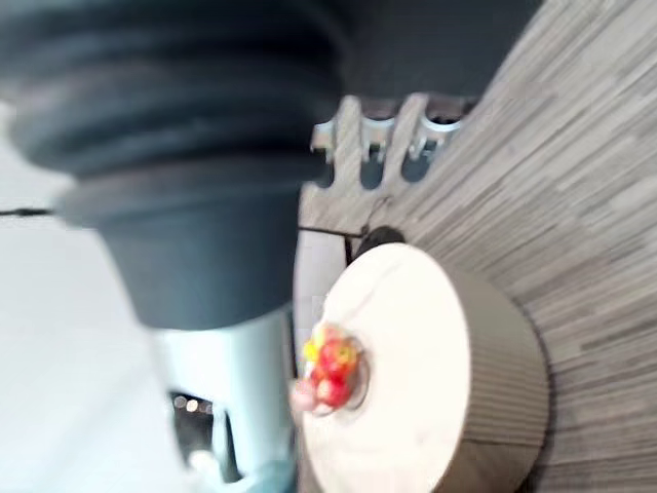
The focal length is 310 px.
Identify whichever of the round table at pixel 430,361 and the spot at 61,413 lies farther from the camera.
The spot at 61,413
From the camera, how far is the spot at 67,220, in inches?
About 3.1 in
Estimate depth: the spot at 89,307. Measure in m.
About 0.893 m
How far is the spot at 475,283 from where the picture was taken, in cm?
About 64.5 cm
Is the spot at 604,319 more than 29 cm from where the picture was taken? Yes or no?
Yes
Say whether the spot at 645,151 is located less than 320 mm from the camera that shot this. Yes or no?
No
